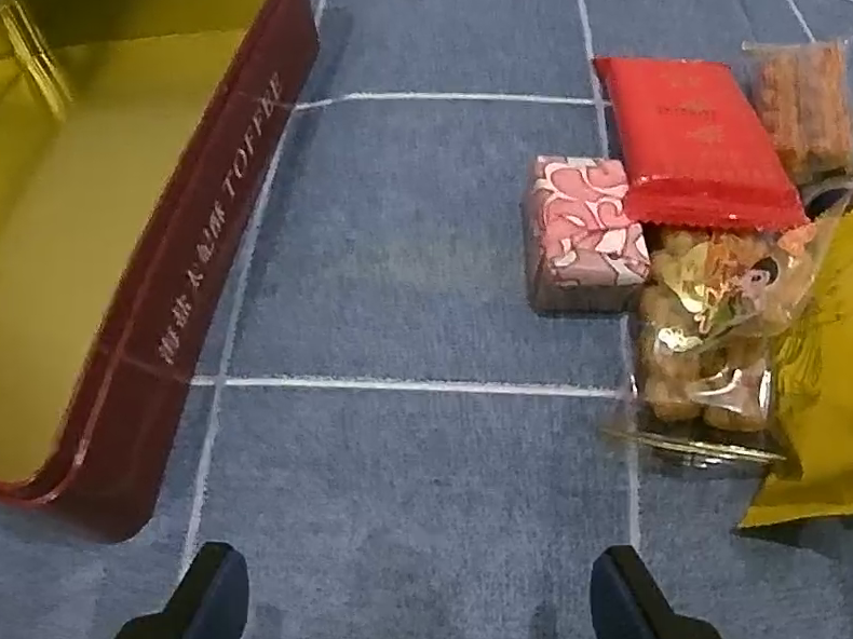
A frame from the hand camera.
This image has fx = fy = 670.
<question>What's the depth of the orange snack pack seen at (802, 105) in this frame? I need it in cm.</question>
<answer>That's 20.8 centimetres.</answer>
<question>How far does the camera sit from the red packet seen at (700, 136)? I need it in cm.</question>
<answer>Roughly 20.3 centimetres.</answer>
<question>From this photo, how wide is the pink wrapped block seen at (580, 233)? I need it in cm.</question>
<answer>Somewhere near 3.5 centimetres.</answer>
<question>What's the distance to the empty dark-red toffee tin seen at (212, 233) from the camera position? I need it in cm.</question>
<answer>20.1 centimetres, roughly.</answer>
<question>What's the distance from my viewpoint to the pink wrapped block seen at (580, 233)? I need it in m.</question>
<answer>Approximately 0.187 metres.</answer>
